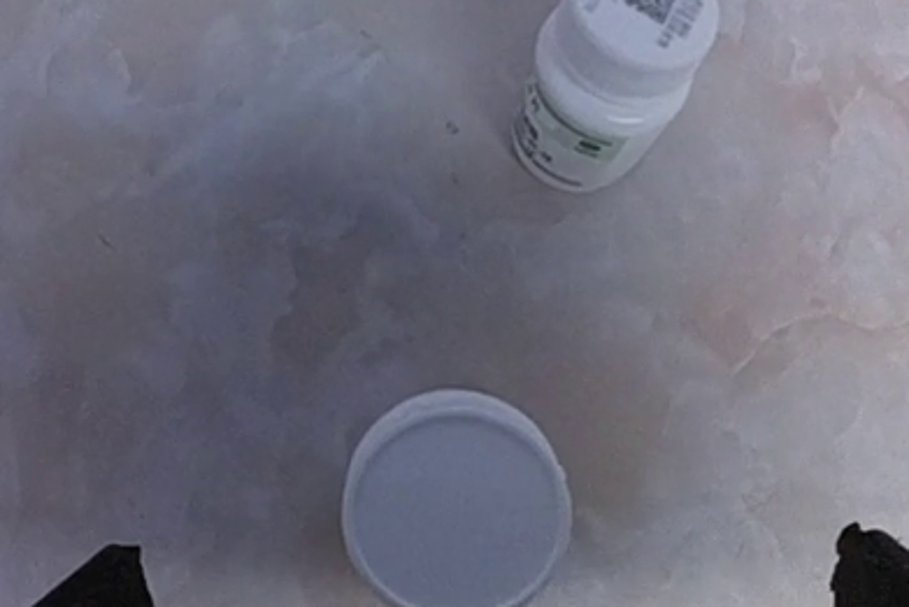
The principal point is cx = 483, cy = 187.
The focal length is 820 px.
Input: Position of the white bottle w.r.t. the fingertips, camera axes x right, y down, z forward, in millimetres.
Output: (21, -74, 32)
